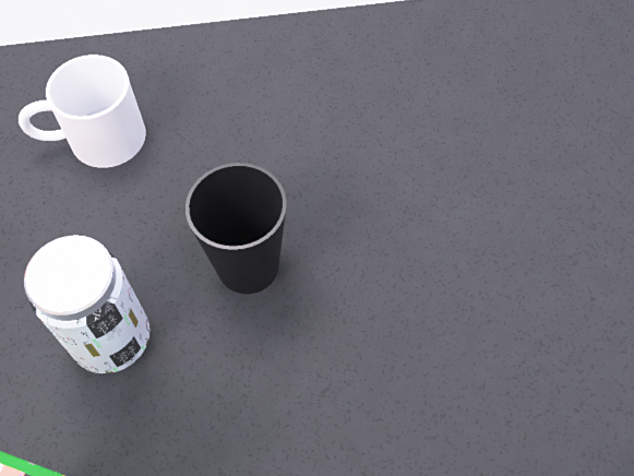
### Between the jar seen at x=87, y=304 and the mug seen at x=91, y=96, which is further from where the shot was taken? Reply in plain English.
The mug is more distant.

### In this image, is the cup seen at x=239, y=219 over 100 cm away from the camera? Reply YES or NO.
NO

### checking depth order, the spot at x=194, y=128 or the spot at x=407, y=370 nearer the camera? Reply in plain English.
The spot at x=407, y=370 is nearer.

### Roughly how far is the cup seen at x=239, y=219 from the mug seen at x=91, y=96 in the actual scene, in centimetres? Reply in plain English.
Approximately 22.5 cm.

